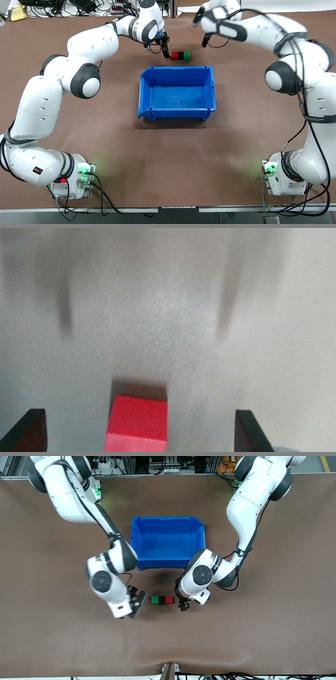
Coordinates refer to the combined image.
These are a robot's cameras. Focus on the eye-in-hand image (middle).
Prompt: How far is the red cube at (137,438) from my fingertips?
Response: 0.5 cm

